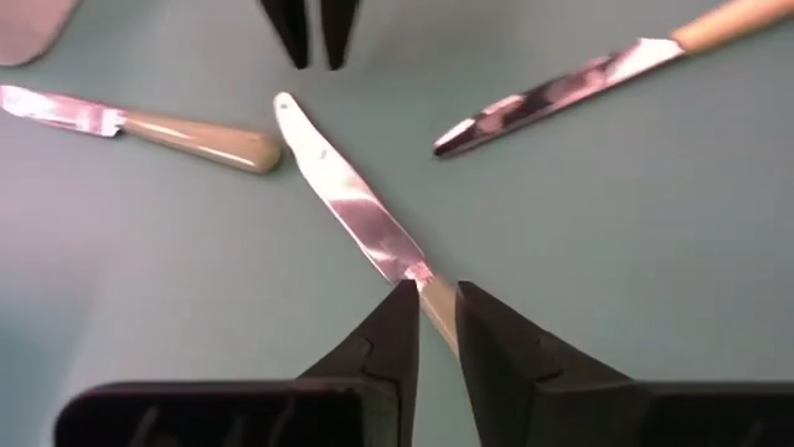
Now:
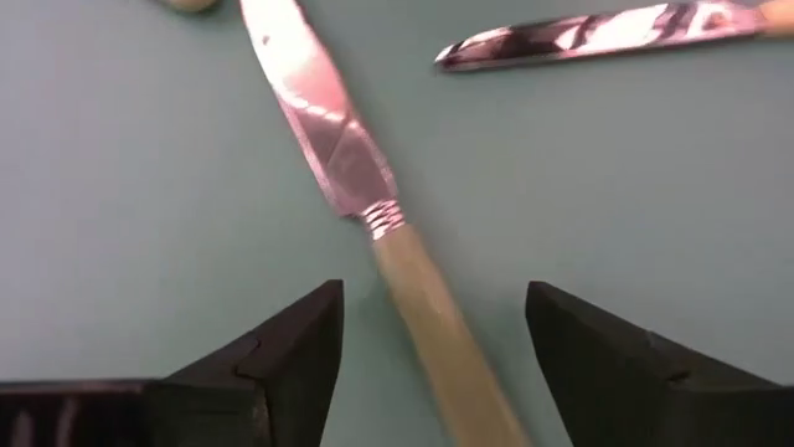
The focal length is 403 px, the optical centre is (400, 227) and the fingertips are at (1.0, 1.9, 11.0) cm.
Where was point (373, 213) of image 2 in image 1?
[410, 274]
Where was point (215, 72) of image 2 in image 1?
[283, 208]
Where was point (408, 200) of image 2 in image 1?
[435, 259]
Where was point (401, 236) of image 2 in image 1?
[436, 287]
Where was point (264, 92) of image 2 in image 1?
[318, 210]
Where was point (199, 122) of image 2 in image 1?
[279, 243]
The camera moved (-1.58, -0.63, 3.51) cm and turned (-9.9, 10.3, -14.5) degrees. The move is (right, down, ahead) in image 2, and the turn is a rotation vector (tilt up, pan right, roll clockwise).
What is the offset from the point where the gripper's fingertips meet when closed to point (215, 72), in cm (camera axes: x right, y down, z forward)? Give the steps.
Same point in image 1: (283, 208)
Lens distortion: small, but the parallax is too slight for a reliable depth
Depth ~ 12.2 cm
Right of the camera = (x - centre x) * depth / focal length = (215 - 400) * 12.2 / 403 = -5.6 cm
Down from the camera = (y - centre y) * depth / focal length = (72 - 227) * 12.2 / 403 = -4.7 cm
From the fingertips = (right, down, depth) - fingertips = (-5.6, -4.7, 12.2) - (1.0, 1.9, 11.0) = (-6.6, -6.6, 1.2) cm
Between the fingers? no
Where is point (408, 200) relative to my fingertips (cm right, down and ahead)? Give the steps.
Same point in image 1: (435, 259)
Lens distortion: small
Without the rotation = (435, 259) rotated by (9.9, -10.3, 14.5) degrees = (363, 188)
Parallax in x = 363 - 408 = -45 px
Pixels from centre = 363 - 400 = -37 px
Depth = (focal length * move right - pixels from centre * move ahead) / parallax = (403 * (-1.58) - (-37) * 3.51) / (-45) = (-636.74 - (-129.87)) / (-45) = -506.87 / (-45) = 11.3 cm
Right of the camera = (x - centre x) * depth / focal length = (408 - 400) * 11.3 / 403 = 0.2 cm
Down from the camera = (y - centre y) * depth / focal length = (200 - 227) * 11.3 / 403 = -0.8 cm
From the fingertips = (right, down, depth) - fingertips = (0.2, -0.8, 11.3) - (1.0, 1.9, 11.0) = (-0.8, -2.7, 0.3) cm
Between the fingers? no
